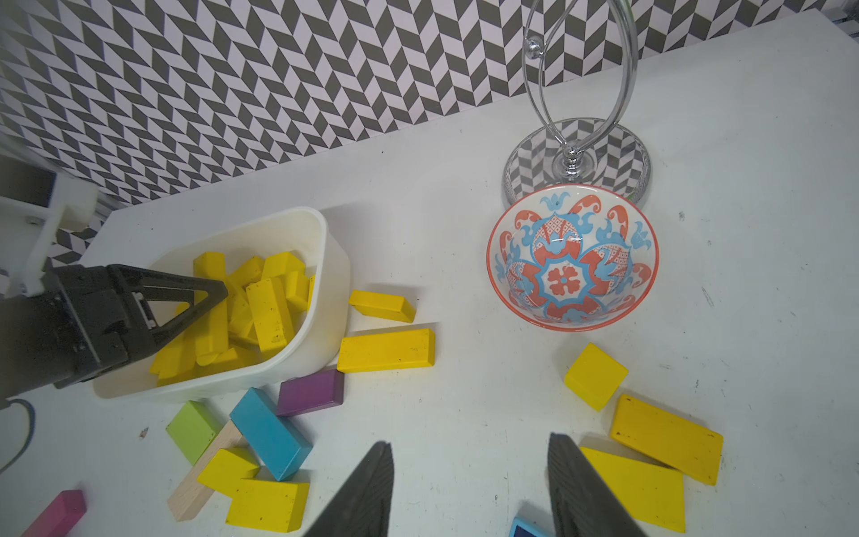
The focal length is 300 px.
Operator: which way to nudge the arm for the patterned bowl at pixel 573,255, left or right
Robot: right
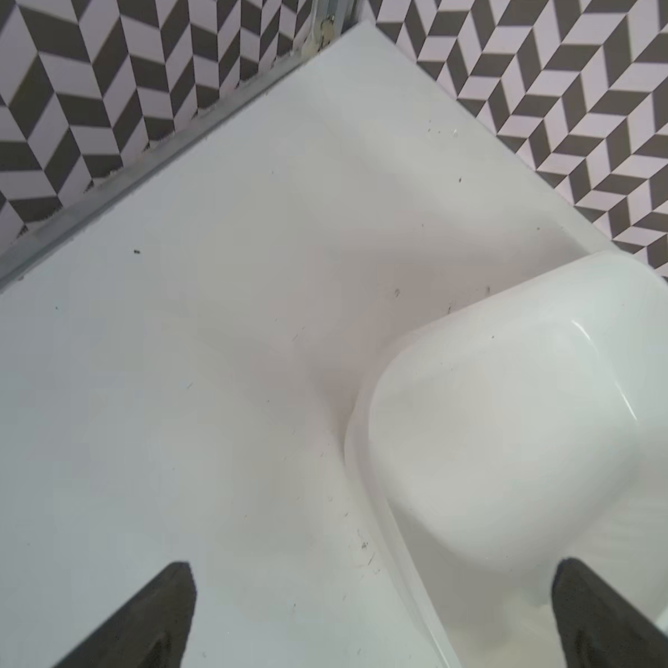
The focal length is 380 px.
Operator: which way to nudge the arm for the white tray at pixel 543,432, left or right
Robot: right
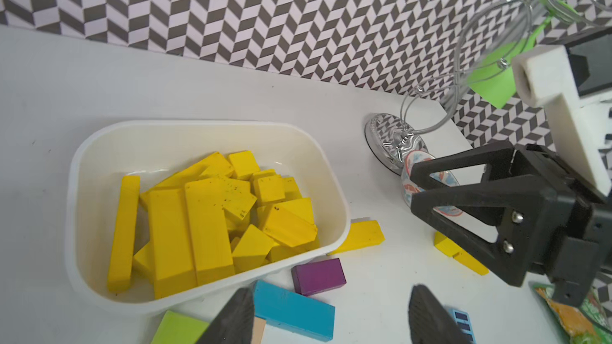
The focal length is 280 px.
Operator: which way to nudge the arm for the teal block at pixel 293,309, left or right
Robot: left
